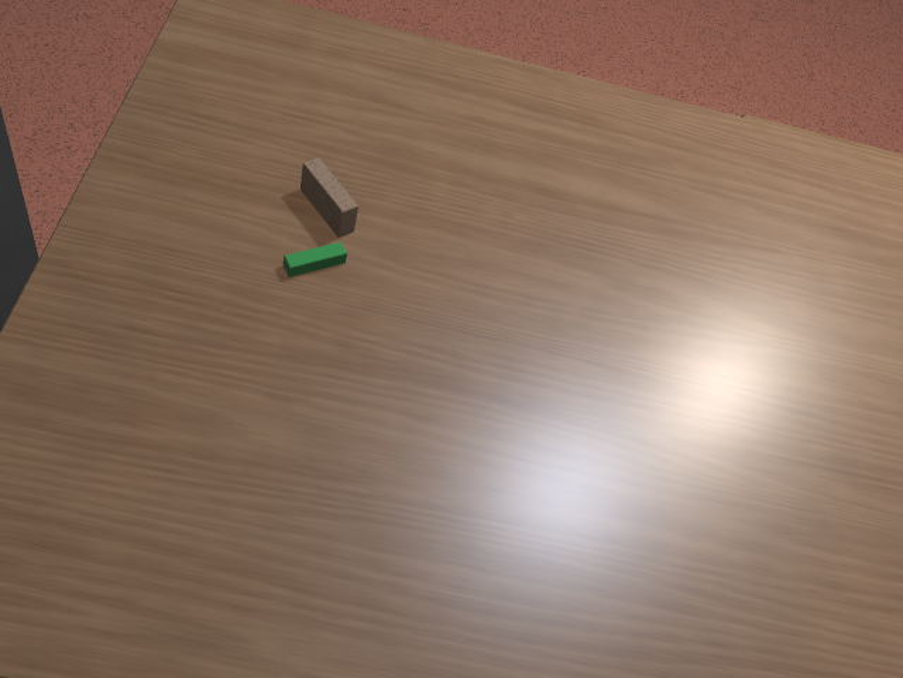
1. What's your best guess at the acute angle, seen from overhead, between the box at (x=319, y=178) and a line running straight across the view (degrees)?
53 deg
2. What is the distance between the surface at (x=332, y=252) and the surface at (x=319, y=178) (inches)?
3 inches
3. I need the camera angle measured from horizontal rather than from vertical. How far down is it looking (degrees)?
53 deg
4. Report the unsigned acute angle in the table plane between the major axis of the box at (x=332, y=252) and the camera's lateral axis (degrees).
27 deg
